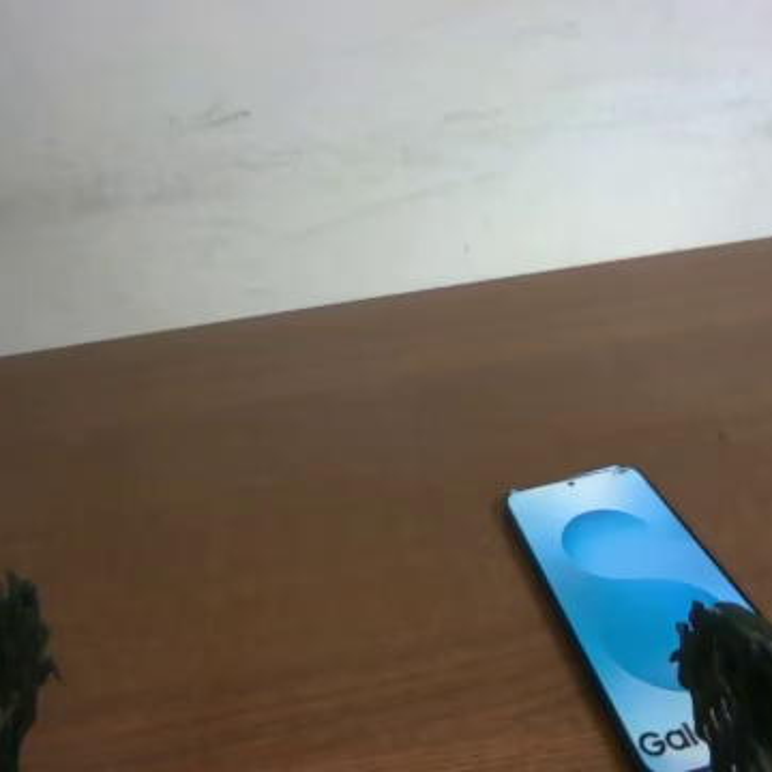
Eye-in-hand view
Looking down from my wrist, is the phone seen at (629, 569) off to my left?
Nope
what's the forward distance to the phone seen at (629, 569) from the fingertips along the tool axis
0.174 metres
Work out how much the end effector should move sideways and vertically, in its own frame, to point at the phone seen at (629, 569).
Right: 0.114 metres and down: 0.139 metres
